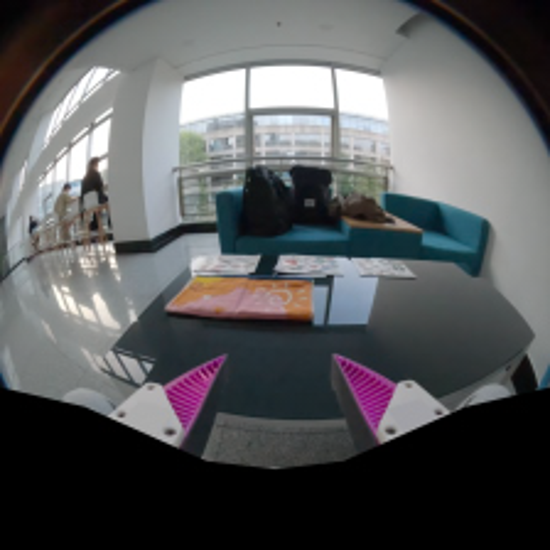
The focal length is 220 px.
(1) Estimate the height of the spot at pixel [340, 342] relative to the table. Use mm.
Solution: 0
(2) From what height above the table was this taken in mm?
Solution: 280
